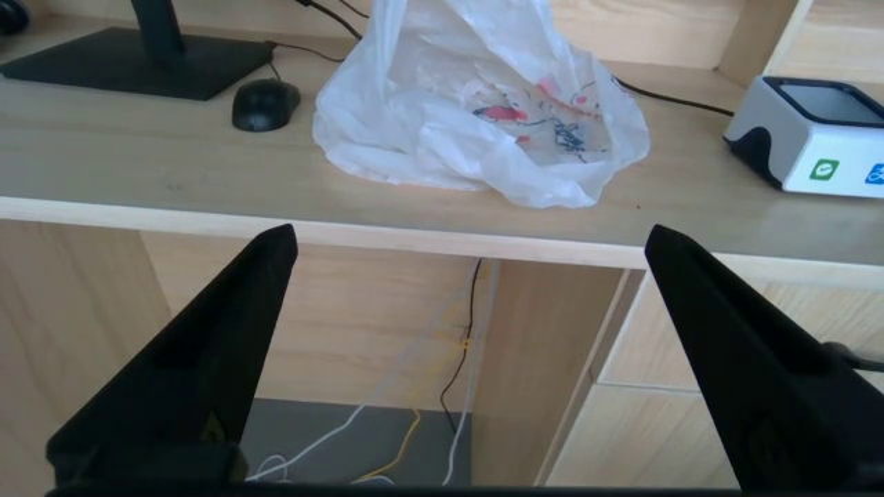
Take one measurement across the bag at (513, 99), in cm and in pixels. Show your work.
True size ~ 29.0 cm
Edge pixels: (336, 70), (645, 121)
Size in the image = sqrt((645 - 336)**2 + (121 - 70)**2) = 313 px
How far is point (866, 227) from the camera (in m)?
0.350
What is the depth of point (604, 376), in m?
0.388
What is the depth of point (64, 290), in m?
0.728
